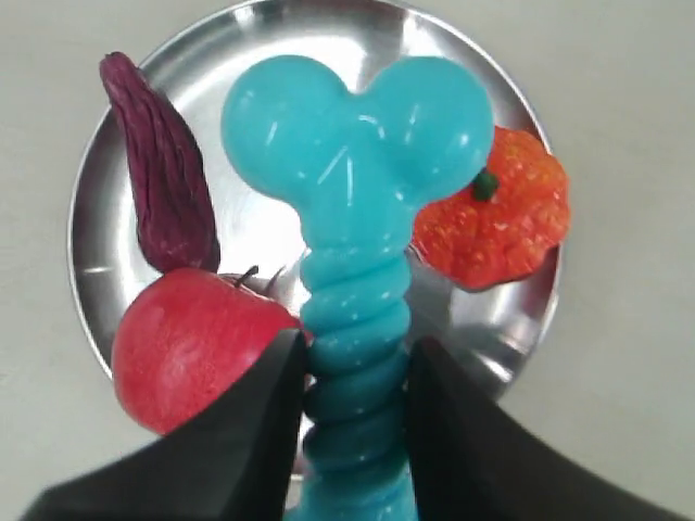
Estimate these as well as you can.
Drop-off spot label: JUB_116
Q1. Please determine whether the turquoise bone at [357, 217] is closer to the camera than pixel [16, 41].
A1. yes

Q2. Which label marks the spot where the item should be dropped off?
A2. The drop-off spot is labelled JUB_116.

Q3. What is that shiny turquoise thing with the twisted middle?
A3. A bone-shaped toy

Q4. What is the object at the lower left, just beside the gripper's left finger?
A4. A red apple

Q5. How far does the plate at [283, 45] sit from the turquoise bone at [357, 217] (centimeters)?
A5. 22.0 centimeters

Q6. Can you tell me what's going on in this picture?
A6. A dark gripper holds a turquoise toy bone above a round metal plate with a red apple, a wrinkled purple item and a bumpy orange-red item on it.

